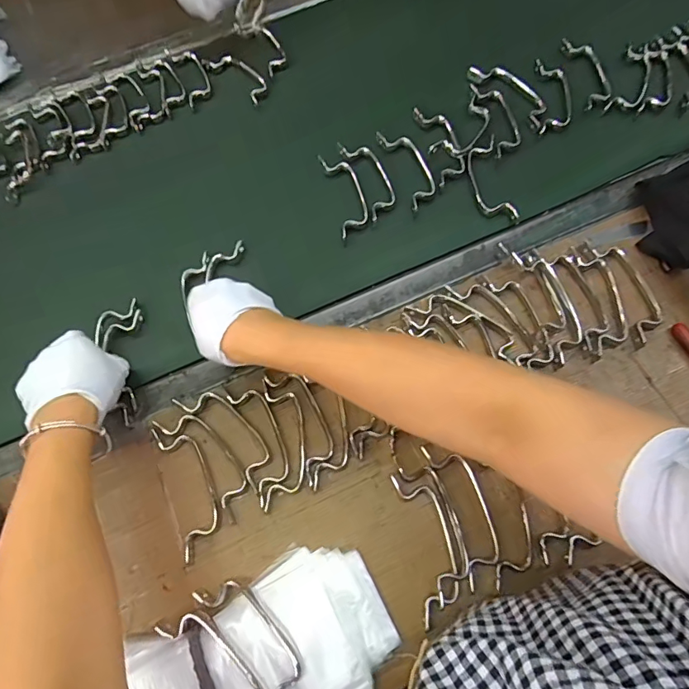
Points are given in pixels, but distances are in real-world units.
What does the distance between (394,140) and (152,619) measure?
1.909 ft

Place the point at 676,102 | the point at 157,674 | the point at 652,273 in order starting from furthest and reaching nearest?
1. the point at 676,102
2. the point at 652,273
3. the point at 157,674

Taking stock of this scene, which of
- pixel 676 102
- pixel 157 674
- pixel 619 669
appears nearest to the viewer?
pixel 619 669

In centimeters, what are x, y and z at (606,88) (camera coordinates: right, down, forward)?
(34.6, -33.7, 61.0)

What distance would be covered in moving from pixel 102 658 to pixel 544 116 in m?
0.703

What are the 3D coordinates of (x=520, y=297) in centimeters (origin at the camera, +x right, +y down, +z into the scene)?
(19.1, -5.0, 50.0)

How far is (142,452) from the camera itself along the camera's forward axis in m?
0.469

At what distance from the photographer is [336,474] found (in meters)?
0.449

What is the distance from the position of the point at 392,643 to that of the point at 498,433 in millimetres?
220

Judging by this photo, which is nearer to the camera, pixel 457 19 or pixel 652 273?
pixel 652 273

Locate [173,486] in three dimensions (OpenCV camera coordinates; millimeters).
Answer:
(-167, 139, 454)

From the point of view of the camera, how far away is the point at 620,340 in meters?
0.468

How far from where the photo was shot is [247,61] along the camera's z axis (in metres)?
0.662

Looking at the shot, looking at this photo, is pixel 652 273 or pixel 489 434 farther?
pixel 652 273

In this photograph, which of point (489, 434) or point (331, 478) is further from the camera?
point (331, 478)

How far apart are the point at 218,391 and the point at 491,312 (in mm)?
303

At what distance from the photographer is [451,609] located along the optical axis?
39.8 cm

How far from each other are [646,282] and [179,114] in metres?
0.628

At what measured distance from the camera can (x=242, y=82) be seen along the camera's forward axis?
2.119 feet

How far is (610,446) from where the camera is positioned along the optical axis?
256mm

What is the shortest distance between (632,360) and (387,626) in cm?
34.7

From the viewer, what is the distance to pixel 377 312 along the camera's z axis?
0.513 m

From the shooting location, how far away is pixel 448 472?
0.435 meters
